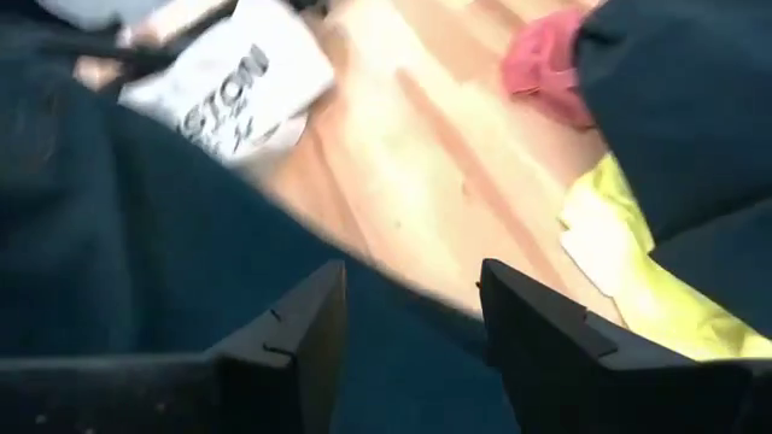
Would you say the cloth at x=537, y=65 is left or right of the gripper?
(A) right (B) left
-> (A) right
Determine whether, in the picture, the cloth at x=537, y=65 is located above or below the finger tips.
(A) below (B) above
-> (B) above
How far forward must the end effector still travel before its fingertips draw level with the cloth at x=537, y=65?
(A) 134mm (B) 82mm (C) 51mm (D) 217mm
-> (D) 217mm
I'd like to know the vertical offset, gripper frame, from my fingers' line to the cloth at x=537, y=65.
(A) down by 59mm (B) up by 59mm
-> (B) up by 59mm
